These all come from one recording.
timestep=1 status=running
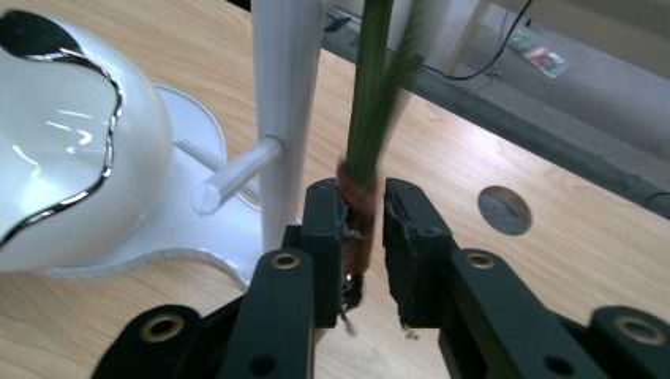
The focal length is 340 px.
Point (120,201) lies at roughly 16.8cm from the camera.
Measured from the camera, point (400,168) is 30.5cm away.
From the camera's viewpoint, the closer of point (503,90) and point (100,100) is point (100,100).
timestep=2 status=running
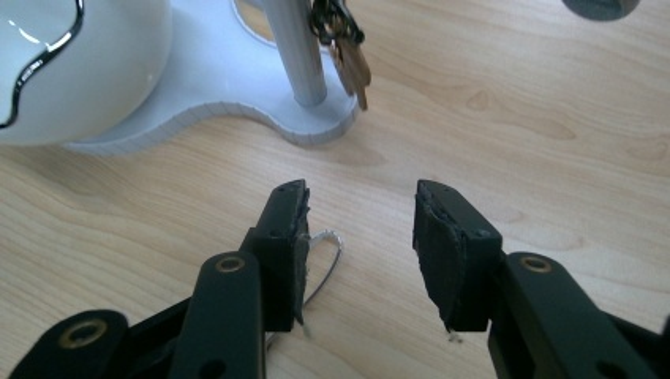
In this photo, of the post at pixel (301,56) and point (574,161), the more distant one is point (574,161).
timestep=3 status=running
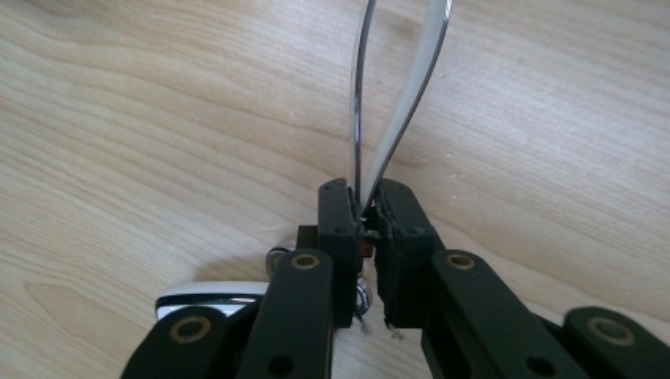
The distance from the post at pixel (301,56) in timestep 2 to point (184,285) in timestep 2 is 14.2cm.
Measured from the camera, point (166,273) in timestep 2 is 19.9cm away.
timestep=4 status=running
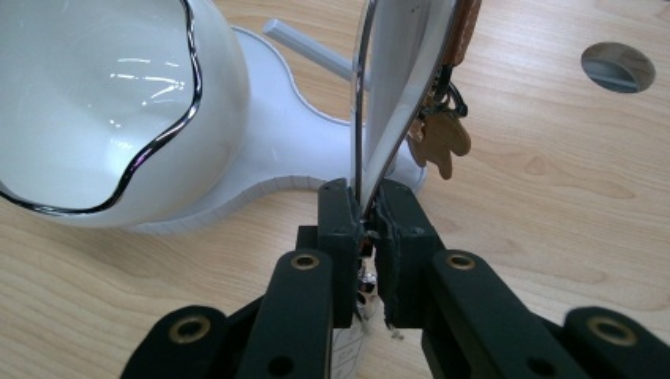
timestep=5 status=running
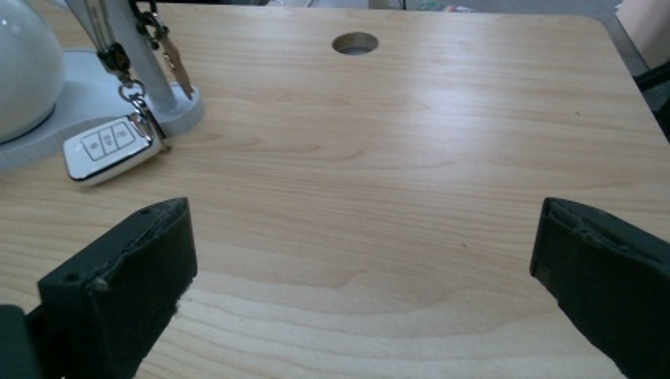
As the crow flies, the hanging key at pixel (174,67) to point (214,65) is 9.5cm.
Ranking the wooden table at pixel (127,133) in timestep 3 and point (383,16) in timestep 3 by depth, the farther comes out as the wooden table at pixel (127,133) in timestep 3.
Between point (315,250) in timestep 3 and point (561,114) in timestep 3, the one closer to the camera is point (315,250) in timestep 3.
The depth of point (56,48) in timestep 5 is 27.1cm.
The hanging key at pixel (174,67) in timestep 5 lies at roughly 26.6cm from the camera.
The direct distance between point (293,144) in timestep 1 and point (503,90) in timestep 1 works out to 157.1cm.
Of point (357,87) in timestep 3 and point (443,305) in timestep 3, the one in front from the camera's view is point (443,305) in timestep 3.
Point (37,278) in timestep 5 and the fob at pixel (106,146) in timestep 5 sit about 9.5cm from each other.
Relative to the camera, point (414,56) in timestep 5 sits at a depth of 34.1cm.
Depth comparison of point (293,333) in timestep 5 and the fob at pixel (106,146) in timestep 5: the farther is the fob at pixel (106,146) in timestep 5.
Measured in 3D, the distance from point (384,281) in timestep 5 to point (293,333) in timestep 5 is 5.6cm.
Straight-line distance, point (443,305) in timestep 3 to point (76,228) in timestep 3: 16.7cm.
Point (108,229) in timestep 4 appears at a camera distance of 21.4cm.
